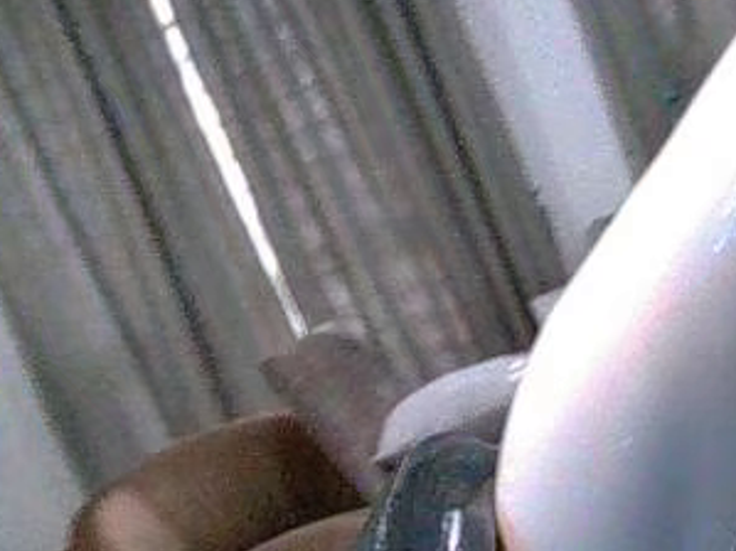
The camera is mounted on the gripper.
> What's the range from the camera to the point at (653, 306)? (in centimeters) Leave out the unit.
7
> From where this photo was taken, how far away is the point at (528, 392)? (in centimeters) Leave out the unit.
8
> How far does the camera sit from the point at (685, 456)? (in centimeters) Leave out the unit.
7
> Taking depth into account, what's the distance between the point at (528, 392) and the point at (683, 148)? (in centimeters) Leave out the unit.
2
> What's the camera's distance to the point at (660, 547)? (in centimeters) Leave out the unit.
7
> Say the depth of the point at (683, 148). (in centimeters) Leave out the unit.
7
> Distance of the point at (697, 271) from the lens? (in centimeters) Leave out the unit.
7
